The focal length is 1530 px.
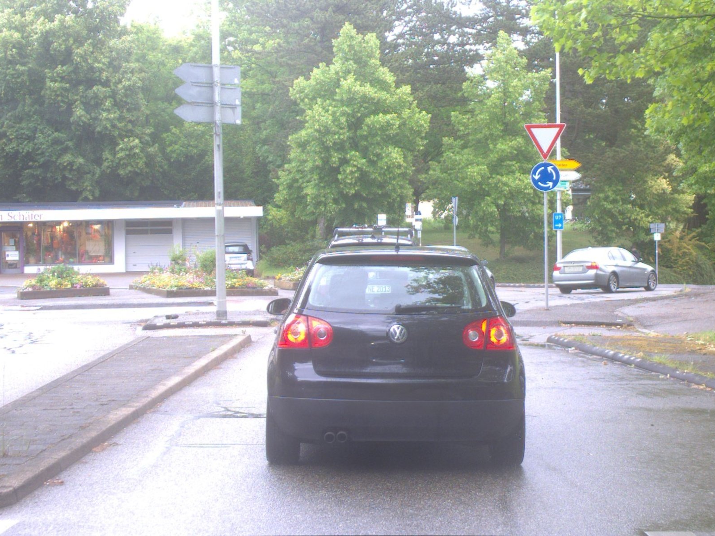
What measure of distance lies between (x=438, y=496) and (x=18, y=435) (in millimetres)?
3391

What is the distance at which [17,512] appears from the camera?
842 cm

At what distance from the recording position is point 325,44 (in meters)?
71.2

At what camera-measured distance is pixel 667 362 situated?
1849 cm

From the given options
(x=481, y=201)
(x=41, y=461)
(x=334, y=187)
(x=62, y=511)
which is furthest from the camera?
(x=481, y=201)

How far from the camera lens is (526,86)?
223ft

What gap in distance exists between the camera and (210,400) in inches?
565

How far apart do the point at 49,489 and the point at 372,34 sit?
58475mm

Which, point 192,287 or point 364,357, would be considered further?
point 192,287

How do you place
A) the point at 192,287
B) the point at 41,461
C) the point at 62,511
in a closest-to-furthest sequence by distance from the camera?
the point at 62,511 < the point at 41,461 < the point at 192,287

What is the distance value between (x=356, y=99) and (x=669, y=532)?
58.3 meters

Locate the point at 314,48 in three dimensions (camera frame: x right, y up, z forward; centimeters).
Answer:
(-202, 1021, 7180)

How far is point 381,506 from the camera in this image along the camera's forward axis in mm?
9136

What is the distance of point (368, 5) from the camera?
73.4 m

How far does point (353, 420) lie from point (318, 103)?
186 feet

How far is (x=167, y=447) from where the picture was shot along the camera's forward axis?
11285 mm

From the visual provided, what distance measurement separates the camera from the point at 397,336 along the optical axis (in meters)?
9.59

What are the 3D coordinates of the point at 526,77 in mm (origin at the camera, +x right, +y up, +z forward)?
(7826, 8778, 70680)

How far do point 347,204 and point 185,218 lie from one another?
41.9 ft

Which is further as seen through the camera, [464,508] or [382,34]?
[382,34]

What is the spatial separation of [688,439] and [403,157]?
2073 inches

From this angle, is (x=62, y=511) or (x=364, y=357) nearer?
(x=62, y=511)

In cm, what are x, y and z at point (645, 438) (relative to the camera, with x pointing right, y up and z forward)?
(226, -133, 1200)
